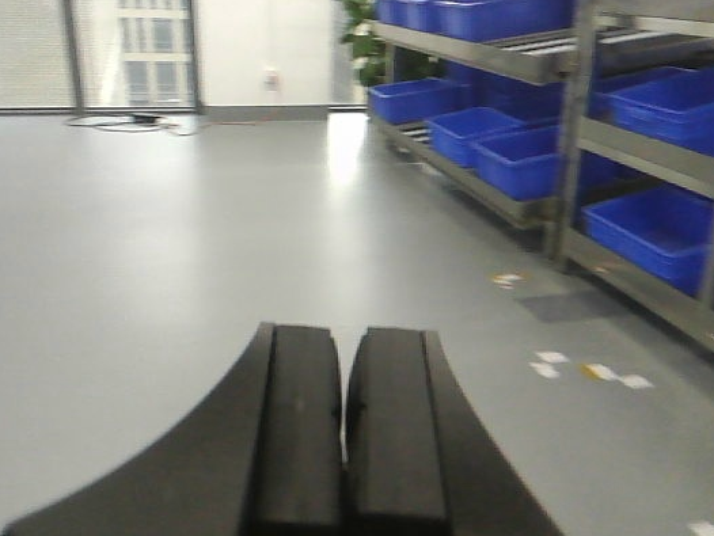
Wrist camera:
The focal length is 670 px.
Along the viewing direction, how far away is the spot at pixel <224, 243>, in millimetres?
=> 2519 mm.
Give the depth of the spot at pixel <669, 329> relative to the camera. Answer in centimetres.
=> 209.0 cm.
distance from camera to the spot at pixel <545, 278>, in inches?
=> 94.3 in.
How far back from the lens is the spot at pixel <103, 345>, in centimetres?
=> 181.6 cm.
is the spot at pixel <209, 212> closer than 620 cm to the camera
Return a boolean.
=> True
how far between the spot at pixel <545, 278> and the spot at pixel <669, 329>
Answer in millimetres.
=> 440 mm.
